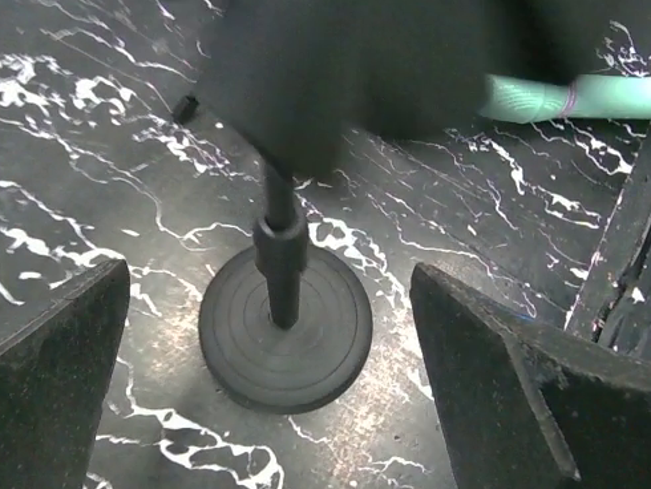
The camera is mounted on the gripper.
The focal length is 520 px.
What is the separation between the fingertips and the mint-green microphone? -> About 37.1 centimeters
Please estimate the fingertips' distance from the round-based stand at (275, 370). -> About 18.5 centimeters
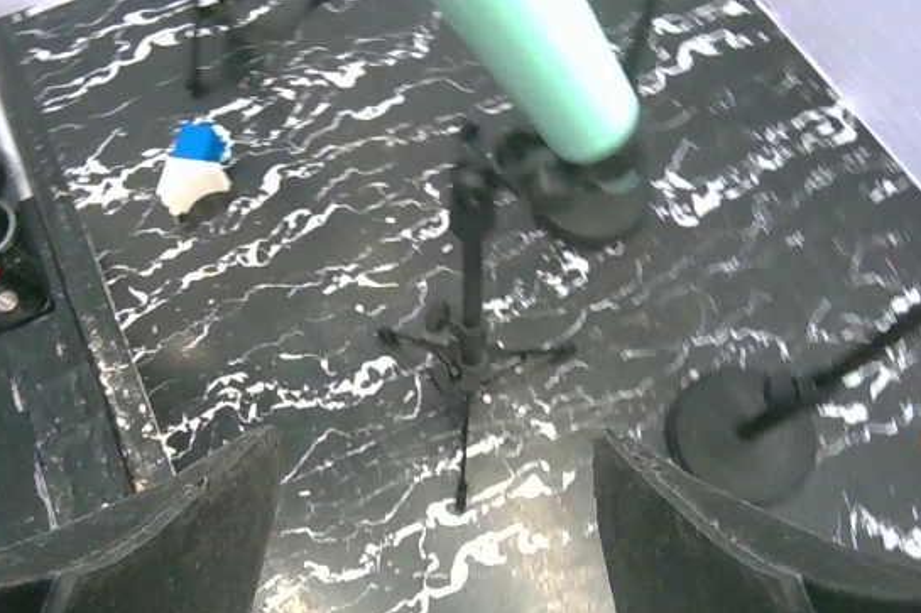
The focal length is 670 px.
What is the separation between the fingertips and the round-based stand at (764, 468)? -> About 44.4 centimeters
